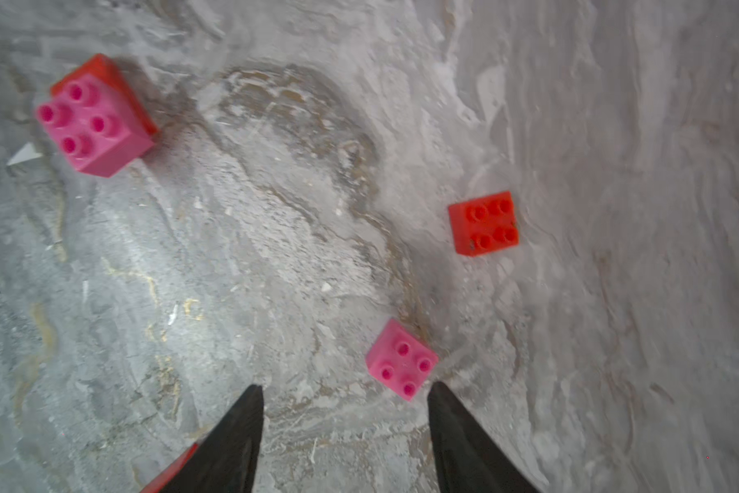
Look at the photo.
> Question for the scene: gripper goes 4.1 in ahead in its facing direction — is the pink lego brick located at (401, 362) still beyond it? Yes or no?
no
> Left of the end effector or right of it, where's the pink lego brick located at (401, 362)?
right
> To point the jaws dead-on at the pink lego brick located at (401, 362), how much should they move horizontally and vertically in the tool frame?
1.2 in right, 1.9 in down
